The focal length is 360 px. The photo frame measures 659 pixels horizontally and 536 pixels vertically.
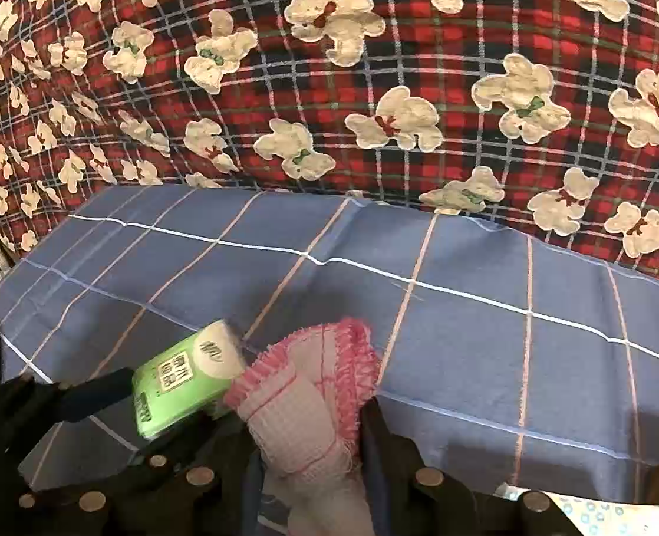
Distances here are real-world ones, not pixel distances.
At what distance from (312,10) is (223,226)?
0.685 ft

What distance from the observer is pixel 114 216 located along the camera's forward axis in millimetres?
378

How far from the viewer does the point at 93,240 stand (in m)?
0.343

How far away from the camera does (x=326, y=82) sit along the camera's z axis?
26.0 centimetres

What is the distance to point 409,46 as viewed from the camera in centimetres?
21.9

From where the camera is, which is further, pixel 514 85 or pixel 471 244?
pixel 471 244

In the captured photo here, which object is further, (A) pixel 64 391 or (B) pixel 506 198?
(B) pixel 506 198

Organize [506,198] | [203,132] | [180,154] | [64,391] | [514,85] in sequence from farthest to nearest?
[180,154], [203,132], [506,198], [514,85], [64,391]

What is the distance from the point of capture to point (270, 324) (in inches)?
9.26

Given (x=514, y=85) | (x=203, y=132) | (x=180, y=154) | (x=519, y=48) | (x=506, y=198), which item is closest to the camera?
(x=519, y=48)

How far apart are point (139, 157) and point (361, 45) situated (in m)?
0.324

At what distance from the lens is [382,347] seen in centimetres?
21.9

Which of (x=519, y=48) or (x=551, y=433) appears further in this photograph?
(x=519, y=48)

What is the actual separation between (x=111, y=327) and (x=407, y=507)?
256 millimetres

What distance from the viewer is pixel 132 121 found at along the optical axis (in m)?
0.352

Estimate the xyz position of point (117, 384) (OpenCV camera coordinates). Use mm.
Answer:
(-120, 63, 172)

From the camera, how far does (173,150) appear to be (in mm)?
375

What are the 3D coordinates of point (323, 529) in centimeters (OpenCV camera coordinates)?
(-0.1, 8.0, 9.0)

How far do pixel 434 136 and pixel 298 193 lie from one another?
14.7 centimetres

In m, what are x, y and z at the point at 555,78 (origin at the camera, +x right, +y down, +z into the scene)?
(0.160, -0.140, 0.195)

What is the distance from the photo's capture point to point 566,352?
205mm

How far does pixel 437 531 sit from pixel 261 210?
1.044 feet

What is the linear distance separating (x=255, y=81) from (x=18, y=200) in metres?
0.642
